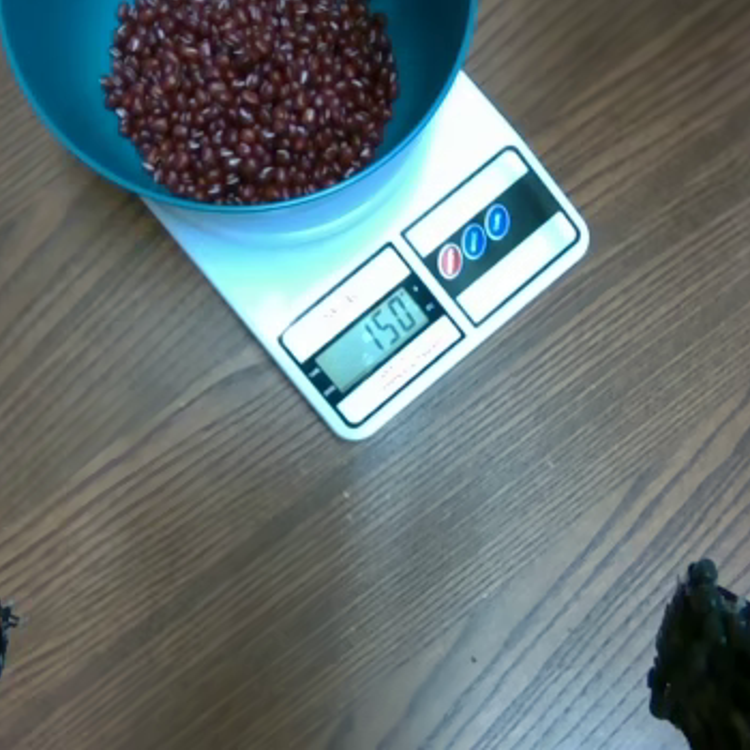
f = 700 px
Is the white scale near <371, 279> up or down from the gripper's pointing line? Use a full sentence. For pointing at the white scale near <371, 279>, the required vertical shift in the gripper's own frame is down.
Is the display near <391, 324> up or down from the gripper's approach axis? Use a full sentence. For pointing at the display near <391, 324>, the required vertical shift in the gripper's own frame is down.
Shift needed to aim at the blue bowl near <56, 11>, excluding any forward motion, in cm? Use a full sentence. Before approaching the blue bowl near <56, 11>, the arm must first move 10.8 centimetres left and 7.8 centimetres up.
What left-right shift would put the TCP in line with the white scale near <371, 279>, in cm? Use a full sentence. The sideways correction needed to align the end effector with the white scale near <371, 279> is 1.3 centimetres right.
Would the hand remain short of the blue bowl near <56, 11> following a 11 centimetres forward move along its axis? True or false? True.
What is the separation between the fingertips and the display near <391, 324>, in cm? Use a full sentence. Measured from the fingertips, the display near <391, 324> is 22.8 centimetres away.
